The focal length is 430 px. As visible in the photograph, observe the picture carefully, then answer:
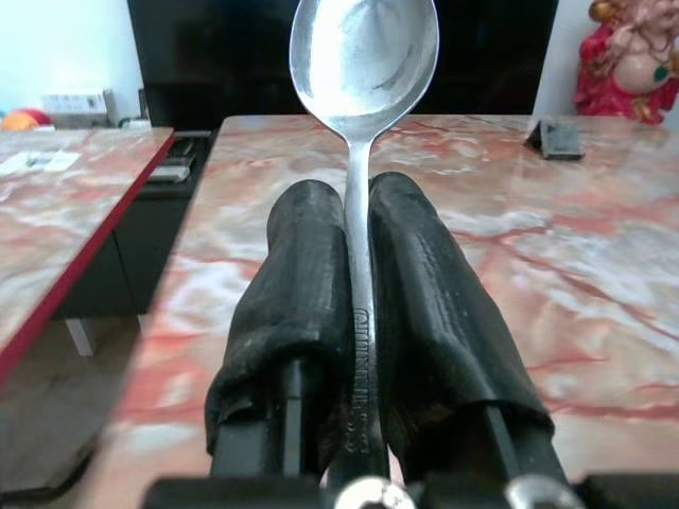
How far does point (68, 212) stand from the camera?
1.532 feet

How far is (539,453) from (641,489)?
0.044 feet

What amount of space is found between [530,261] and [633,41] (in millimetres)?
1066

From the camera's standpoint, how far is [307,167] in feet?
1.870

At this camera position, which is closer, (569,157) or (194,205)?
(194,205)

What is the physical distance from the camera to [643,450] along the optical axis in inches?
8.42

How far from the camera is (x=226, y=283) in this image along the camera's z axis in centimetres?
33.1

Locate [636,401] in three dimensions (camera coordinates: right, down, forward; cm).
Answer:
(16.9, 8.5, 24.0)

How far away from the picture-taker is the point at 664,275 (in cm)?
35.5

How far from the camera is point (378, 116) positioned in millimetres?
119

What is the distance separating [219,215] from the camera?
437 millimetres

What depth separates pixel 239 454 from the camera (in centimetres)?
6.5

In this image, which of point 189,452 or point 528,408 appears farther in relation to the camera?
point 189,452

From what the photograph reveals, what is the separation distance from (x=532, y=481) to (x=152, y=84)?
3.850ft

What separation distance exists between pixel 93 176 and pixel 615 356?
1.978 ft

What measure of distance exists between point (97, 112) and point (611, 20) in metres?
1.365

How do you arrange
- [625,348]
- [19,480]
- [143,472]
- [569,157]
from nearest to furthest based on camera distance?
[143,472], [625,348], [569,157], [19,480]

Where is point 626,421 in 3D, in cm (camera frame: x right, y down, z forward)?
(15.6, 9.2, 22.8)

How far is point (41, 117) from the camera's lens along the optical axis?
44.90 inches

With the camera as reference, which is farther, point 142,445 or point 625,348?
point 625,348

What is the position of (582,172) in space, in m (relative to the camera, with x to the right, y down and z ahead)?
(0.334, -0.105, 0.576)

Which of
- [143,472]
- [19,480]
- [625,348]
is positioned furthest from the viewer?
[19,480]

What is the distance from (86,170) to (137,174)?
0.074 meters
